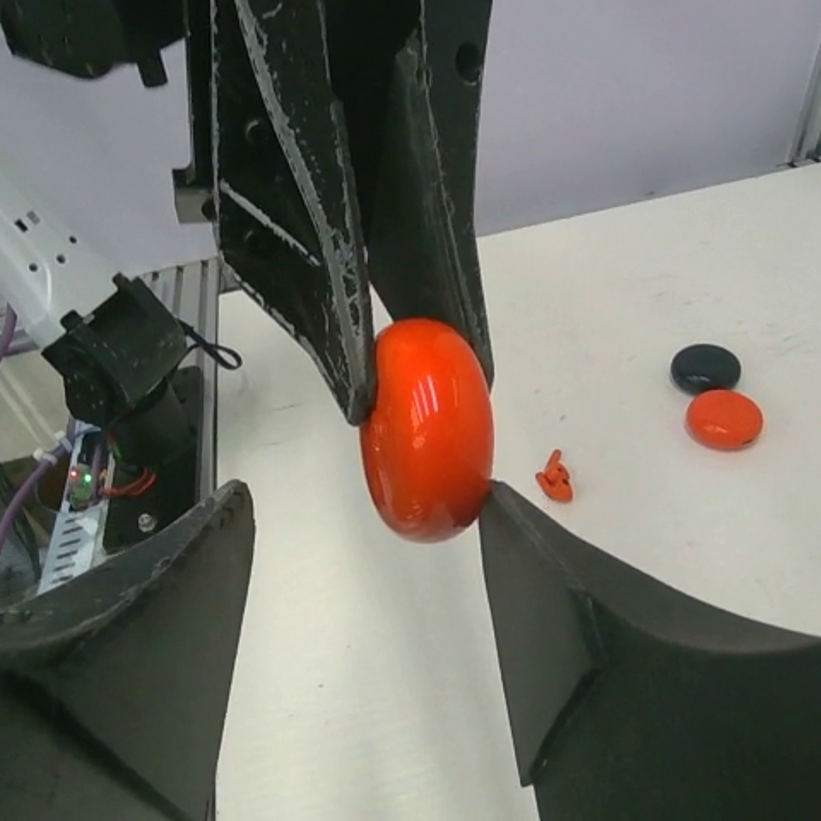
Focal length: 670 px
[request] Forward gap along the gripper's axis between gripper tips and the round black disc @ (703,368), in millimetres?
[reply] That'd be 264 millimetres.
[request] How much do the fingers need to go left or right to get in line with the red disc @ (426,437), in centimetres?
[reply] Close to 1.2 centimetres right.
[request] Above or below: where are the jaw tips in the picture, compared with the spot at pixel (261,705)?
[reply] The jaw tips appear above the spot at pixel (261,705) in the picture.
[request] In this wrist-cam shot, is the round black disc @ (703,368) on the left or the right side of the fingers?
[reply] Right, judging by the image.
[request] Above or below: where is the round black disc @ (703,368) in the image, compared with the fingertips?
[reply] The round black disc @ (703,368) appears above the fingertips in the image.
